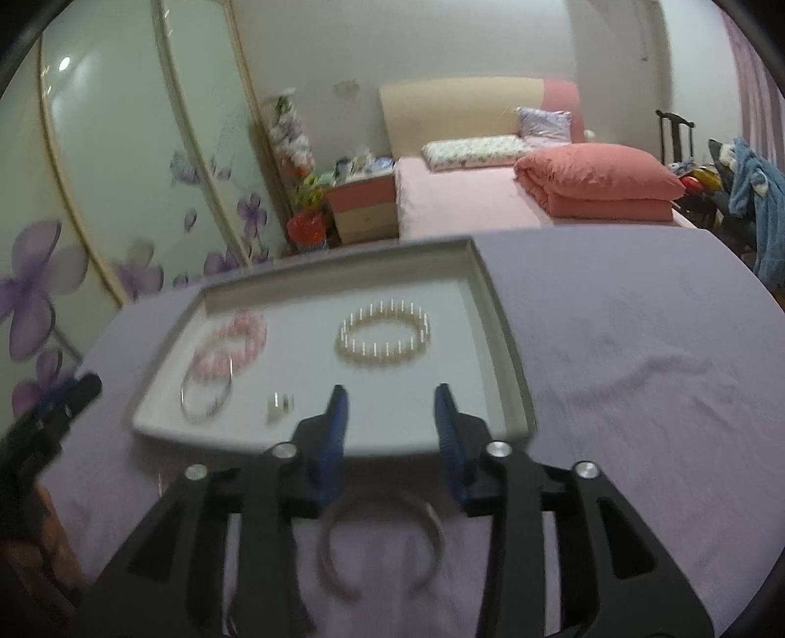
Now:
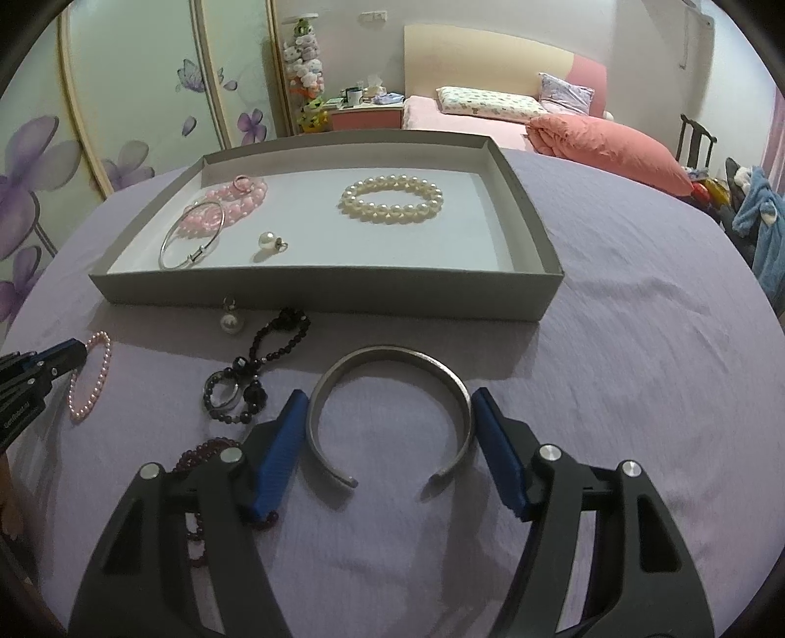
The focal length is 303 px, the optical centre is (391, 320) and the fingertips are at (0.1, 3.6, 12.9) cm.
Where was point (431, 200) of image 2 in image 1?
[418, 331]
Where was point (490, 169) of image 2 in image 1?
[476, 273]
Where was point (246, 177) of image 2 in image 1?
[246, 312]
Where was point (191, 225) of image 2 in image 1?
[204, 371]
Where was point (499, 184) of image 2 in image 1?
[484, 293]
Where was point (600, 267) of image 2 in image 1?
[590, 365]
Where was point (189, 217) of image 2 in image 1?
[201, 363]
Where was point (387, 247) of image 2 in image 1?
[381, 400]
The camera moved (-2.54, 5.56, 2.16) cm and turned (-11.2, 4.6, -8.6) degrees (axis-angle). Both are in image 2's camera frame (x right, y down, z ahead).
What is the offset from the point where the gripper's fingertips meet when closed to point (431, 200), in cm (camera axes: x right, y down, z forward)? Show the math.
Same point in image 1: (418, 331)
Lens distortion: too large to triangulate
Estimated depth ≈ 21.5 cm
Right of the camera ≈ 3.0 cm
Down from the camera ≈ -9.1 cm
Offset = (right, down, depth) − fingertips = (3.0, -9.1, 21.5) − (0.1, 3.6, 12.9) = (2.9, -12.7, 8.6) cm
Between the fingers? no
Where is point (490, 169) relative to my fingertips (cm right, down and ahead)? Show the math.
Same point in image 1: (476, 273)
Lens distortion: too large to triangulate
Estimated depth ≈ 24.1 cm
Right of the camera ≈ 9.1 cm
Down from the camera ≈ -13.8 cm
Offset = (right, down, depth) − fingertips = (9.1, -13.8, 24.1) − (0.1, 3.6, 12.9) = (9.0, -17.4, 11.2) cm
Between the fingers? no
